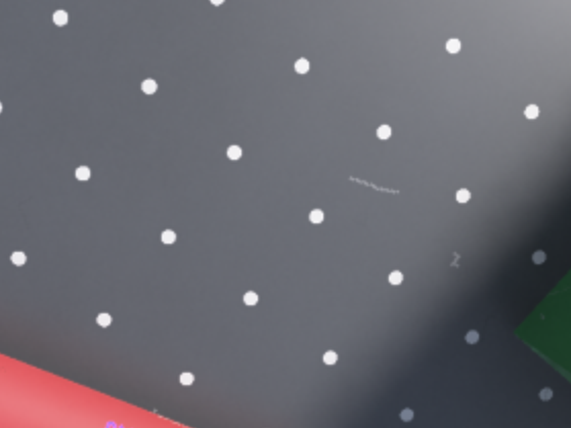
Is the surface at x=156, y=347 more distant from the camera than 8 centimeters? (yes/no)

yes

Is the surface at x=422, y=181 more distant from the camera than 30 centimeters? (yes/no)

no

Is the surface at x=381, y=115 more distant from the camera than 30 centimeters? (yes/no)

no

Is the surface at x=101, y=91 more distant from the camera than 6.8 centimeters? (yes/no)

yes

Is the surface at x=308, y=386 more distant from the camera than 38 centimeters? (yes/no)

no

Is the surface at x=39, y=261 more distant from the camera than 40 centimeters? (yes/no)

no

